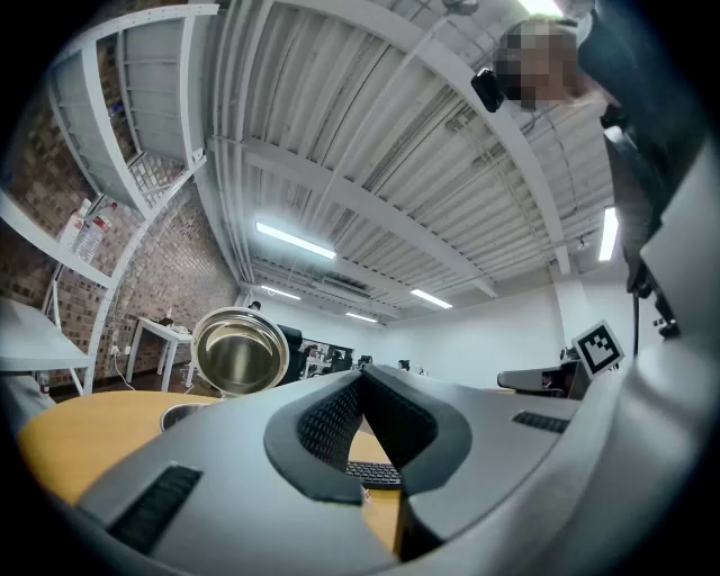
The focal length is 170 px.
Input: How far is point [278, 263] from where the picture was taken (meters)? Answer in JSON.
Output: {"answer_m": 4.02}
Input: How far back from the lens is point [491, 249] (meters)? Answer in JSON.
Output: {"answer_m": 2.37}
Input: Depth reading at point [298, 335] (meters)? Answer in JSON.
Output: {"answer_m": 1.62}
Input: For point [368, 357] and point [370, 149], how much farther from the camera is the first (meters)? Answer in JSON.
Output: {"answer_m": 3.44}
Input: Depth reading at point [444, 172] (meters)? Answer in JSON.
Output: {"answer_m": 1.52}
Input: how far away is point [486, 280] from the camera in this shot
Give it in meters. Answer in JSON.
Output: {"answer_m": 2.96}
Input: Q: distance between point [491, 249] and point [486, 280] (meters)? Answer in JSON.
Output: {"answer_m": 0.86}
